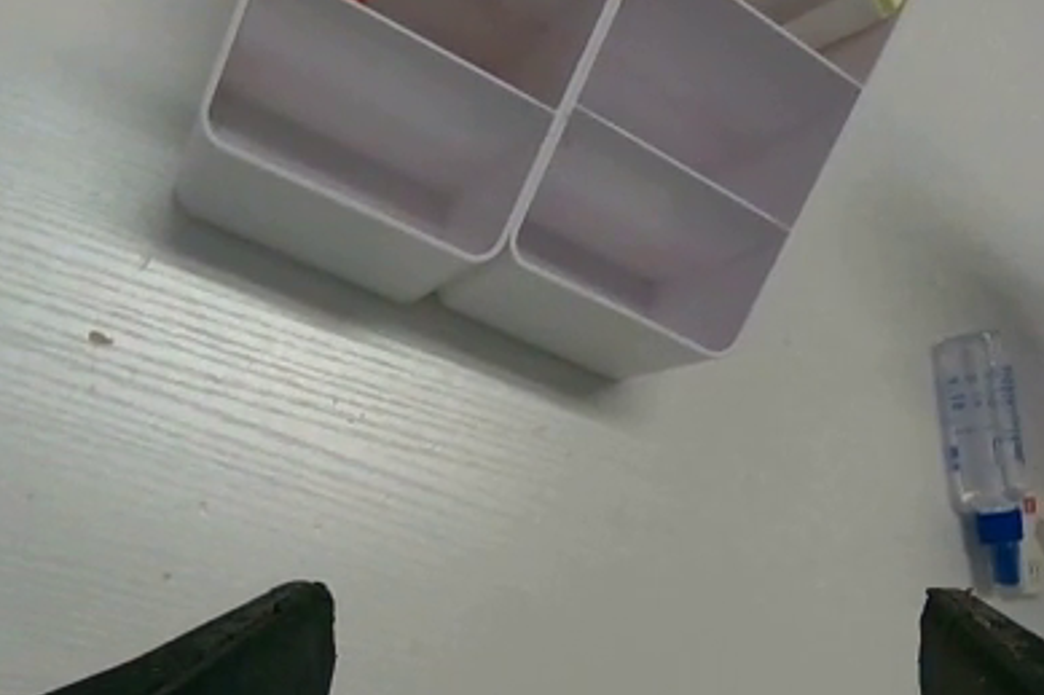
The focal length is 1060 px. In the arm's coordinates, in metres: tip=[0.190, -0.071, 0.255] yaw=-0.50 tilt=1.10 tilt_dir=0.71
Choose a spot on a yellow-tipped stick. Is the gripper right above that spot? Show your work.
Yellow-tipped stick: at (854, 4)
Where the gripper would land: (235, 603)
Gap right in the image ≈ 0.172 m
Gap up in the image ≈ 0.209 m
Image right, in the arm's axes = (cos(yaw), sin(yaw)) = (cos(-0.50), sin(-0.50)) = (0.878, -0.479)
Image up, in the arm's axes = (-sin(yaw), cos(yaw)) = (0.479, 0.878)
Move = gap right · image right + gap up · image up = 0.172 · (0.878, -0.479) + 0.209 · (0.479, 0.878) = (0.251, 0.101) m
Goal = tip + move = (0.190, -0.071) + (0.251, 0.101) = (0.441, 0.030) m
Length of the move = √(0.251² + 0.101²) = 0.271 m
Lined up (within 0.02 m)? 0.271 ≥ 0.02, so no
